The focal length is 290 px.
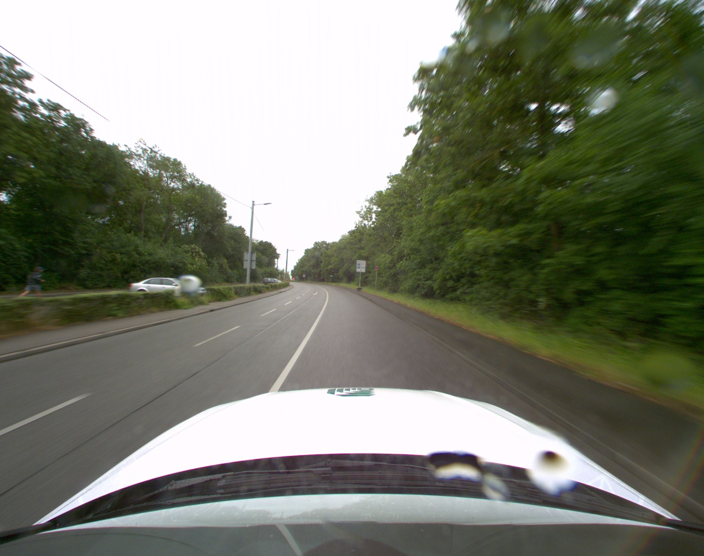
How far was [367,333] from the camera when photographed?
824 centimetres

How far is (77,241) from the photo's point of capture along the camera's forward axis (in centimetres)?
2557

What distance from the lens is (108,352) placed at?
6265 mm

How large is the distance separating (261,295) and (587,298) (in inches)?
984

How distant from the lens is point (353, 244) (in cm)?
5393

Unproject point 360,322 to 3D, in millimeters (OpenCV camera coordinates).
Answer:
(304, 1592, 10357)

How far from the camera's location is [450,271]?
16053 millimetres

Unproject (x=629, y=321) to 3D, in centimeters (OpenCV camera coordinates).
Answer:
(601, 93, 634)

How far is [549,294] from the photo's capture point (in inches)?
336

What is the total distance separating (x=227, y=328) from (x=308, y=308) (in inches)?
263

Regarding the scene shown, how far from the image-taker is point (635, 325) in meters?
6.45

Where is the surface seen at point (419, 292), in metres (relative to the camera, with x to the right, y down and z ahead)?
(4.93, 1.09, 21.17)

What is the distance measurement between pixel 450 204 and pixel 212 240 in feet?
182

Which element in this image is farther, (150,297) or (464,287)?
(464,287)

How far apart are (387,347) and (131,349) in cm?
590

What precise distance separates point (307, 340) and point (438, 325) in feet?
14.0

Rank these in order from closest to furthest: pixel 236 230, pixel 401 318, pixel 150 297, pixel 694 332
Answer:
pixel 694 332, pixel 401 318, pixel 150 297, pixel 236 230

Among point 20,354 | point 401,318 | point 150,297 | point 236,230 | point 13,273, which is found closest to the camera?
point 20,354

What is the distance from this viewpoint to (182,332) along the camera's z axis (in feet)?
28.5

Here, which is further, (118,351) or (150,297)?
(150,297)

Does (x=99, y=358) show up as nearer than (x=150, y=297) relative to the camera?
Yes

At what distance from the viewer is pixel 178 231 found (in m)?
54.9

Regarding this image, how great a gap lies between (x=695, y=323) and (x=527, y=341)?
2.50 m
